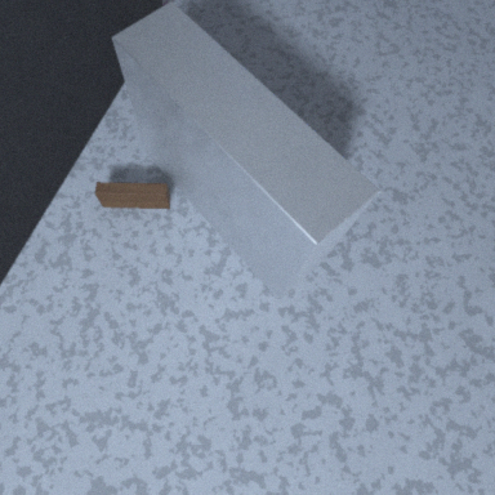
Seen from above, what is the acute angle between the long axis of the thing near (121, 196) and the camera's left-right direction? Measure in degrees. 0
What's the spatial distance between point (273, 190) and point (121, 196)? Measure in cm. 16.9
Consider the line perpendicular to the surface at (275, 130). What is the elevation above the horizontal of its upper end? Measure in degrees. 90
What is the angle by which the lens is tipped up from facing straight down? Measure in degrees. 20
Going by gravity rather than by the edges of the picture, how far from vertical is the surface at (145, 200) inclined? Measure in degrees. 2
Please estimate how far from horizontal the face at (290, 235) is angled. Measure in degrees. 90
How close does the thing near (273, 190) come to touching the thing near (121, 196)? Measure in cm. 1.1
